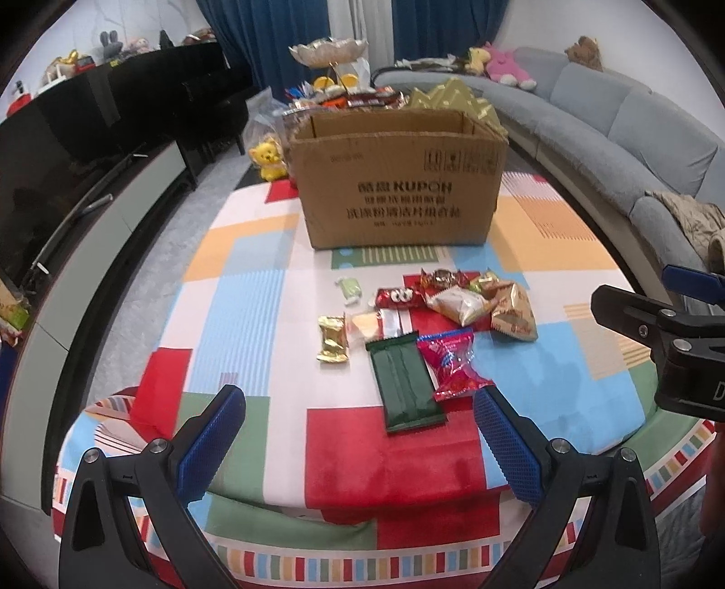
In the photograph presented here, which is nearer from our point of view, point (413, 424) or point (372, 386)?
point (413, 424)

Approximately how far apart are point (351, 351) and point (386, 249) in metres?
0.150

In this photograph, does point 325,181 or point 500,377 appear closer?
point 500,377

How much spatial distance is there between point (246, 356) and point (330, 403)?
0.106m

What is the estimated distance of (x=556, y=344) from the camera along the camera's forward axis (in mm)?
250

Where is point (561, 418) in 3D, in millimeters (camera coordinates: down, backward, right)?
(107, -201, 195)

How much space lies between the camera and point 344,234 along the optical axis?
1.094 ft

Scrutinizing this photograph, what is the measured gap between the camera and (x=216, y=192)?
1.400 meters

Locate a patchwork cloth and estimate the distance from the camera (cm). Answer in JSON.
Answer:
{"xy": [254, 290], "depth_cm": 33.1}

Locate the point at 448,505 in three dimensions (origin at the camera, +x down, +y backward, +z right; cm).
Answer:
(17.7, -19.4, 8.0)

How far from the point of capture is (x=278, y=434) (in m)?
0.225

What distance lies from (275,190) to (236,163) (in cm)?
160.8

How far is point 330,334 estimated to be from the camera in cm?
27.4

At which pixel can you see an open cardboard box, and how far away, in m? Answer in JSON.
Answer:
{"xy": [399, 181], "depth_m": 0.269}

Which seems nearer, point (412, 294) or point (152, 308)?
point (412, 294)

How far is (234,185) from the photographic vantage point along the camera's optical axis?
1423 millimetres

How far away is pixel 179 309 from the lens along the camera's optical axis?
0.325 meters

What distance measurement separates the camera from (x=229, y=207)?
469 millimetres

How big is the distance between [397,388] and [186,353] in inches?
9.55
